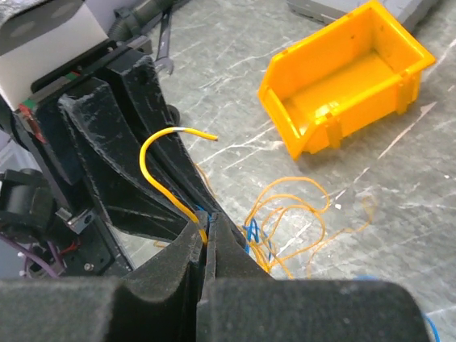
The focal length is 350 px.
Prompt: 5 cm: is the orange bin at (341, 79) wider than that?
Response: Yes.

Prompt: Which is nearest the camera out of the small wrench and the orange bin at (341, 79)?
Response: The orange bin.

